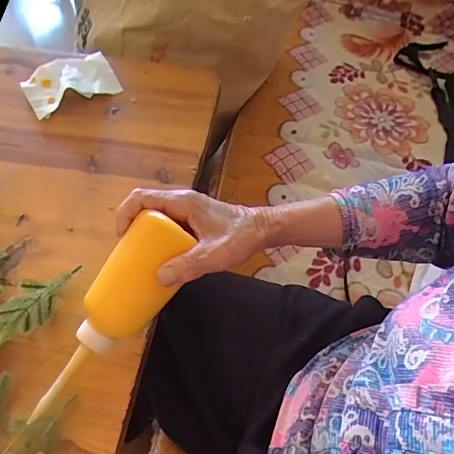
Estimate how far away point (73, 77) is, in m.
0.519
